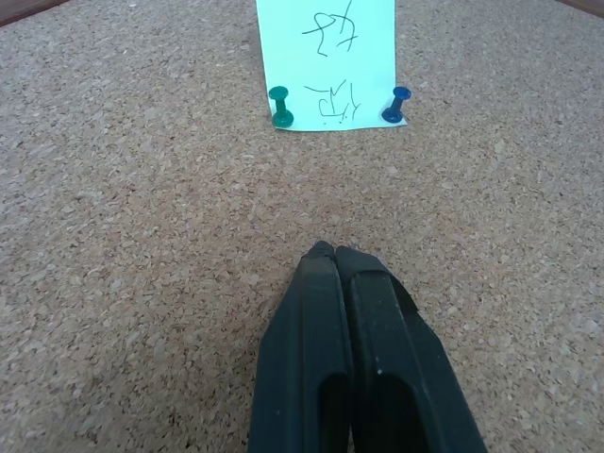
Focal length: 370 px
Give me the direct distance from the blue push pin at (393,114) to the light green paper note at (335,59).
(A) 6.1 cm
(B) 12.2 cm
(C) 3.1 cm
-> (C) 3.1 cm
